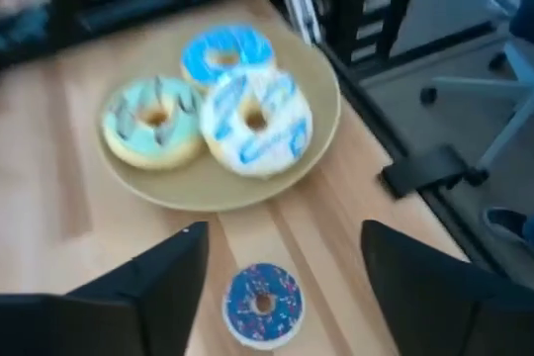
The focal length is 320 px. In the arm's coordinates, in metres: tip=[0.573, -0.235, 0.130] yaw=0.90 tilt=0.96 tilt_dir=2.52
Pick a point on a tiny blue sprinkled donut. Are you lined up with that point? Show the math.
Tiny blue sprinkled donut: at (263, 304)
Going straight down, the gripper lands at: (290, 307)
Offset right in the picture ≈ -0.015 m
Offset up in the picture ≈ 0.002 m
Picture right, in the arm's axes = (cos(yaw), sin(yaw)) = (cos(0.90), sin(0.90)) = (0.622, 0.783)
Picture up, in the arm's axes = (-sin(yaw), cos(yaw)) = (-0.783, 0.622)
Move = offset right * picture right + offset up * picture up = -0.015 * (0.622, 0.783) + 0.002 * (-0.783, 0.622) = (-0.011, -0.011) m
Goal = tip + move = (0.573, -0.235) + (-0.011, -0.011) = (0.562, -0.246) m
Distance to move = sqrt((-0.011)^2 + (-0.011)^2) = 0.016 m
Lined up (within 0.02 m)? 0.016 < 0.02, so yes
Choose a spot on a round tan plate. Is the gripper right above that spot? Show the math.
Round tan plate: at (308, 148)
Going straight down, the gripper lands at: (290, 307)
Offset right in the picture ≈ 0.020 m
Offset up in the picture ≈ 0.108 m
Picture right, in the arm's axes = (cos(yaw), sin(yaw)) = (cos(0.90), sin(0.90)) = (0.622, 0.783)
Picture up, in the arm's axes = (-sin(yaw), cos(yaw)) = (-0.783, 0.622)
Move = offset right * picture right + offset up * picture up = 0.020 * (0.622, 0.783) + 0.108 * (-0.783, 0.622) = (-0.072, 0.083) m
Goal = tip + move = (0.573, -0.235) + (-0.072, 0.083) = (0.501, -0.152) m
Distance to move = sqrt((-0.072)^2 + 0.083^2) = 0.110 m
Lined up (within 0.02 m)? 0.110 >= 0.02, so no
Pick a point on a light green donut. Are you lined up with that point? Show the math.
Light green donut: at (152, 122)
Going straight down, the gripper lands at: (290, 307)
Offset right in the picture ≈ -0.101 m
Offset up in the picture ≈ 0.140 m
Picture right, in the arm's axes = (cos(yaw), sin(yaw)) = (cos(0.90), sin(0.90)) = (0.622, 0.783)
Picture up, in the arm's axes = (-sin(yaw), cos(yaw)) = (-0.783, 0.622)
Move = offset right * picture right + offset up * picture up = -0.101 * (0.622, 0.783) + 0.140 * (-0.783, 0.622) = (-0.172, 0.008) m
Goal = tip + move = (0.573, -0.235) + (-0.172, 0.008) = (0.401, -0.227) m
Distance to move = sqrt((-0.172)^2 + 0.008^2) = 0.172 m
Lined up (within 0.02 m)? 0.172 >= 0.02, so no
